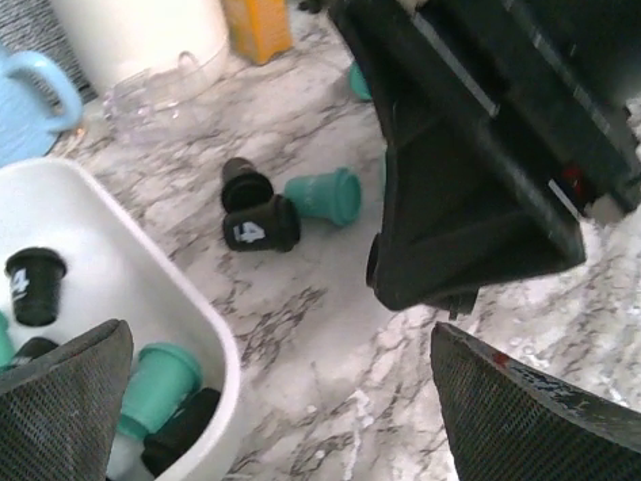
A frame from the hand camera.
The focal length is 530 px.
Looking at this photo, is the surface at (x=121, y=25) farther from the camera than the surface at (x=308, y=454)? yes
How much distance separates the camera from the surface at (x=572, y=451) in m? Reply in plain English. From the lens, the surface at (x=572, y=451) is about 0.077 m away.
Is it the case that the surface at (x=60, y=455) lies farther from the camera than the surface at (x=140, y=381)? no
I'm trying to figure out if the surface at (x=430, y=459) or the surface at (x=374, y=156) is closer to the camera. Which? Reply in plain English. Comparing how far the surface at (x=430, y=459) and the surface at (x=374, y=156) are from the camera, the nearer is the surface at (x=430, y=459).
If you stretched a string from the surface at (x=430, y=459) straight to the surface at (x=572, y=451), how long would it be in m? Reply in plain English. Measured point to point, the surface at (x=430, y=459) and the surface at (x=572, y=451) are 0.184 m apart.
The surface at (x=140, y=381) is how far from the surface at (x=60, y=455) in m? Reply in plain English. The segment joining the surface at (x=60, y=455) and the surface at (x=140, y=381) has a length of 0.154 m.
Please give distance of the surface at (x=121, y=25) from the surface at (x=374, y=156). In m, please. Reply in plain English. A string stretched from the surface at (x=121, y=25) to the surface at (x=374, y=156) would measure 0.217 m.
